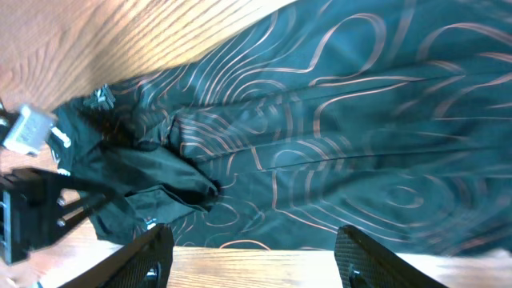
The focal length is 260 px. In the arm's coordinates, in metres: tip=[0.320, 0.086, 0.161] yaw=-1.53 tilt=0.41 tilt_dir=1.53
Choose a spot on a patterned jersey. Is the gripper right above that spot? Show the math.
Patterned jersey: pixel (360, 120)
Spot straight below the gripper: (325, 120)
Error right in the picture ~ 0.027 m
Error up in the picture ~ 0.003 m
Picture right, in the arm's axes = (cos(yaw), sin(yaw)) = (cos(-1.53), sin(-1.53)) = (0.041, -0.999)
Picture up, in the arm's axes = (-sin(yaw), cos(yaw)) = (0.999, 0.041)
Move = error right * picture right + error up * picture up = 0.027 * (0.041, -0.999) + 0.003 * (0.999, 0.041) = (0.004, -0.027) m
Goal = tip + move = (0.320, 0.086) + (0.004, -0.027) = (0.324, 0.059) m
Length of the move = sqrt(0.004**2 + (-0.027)**2) = 0.027 m
Lined up (within 0.02 m)? 0.027 >= 0.02, so no
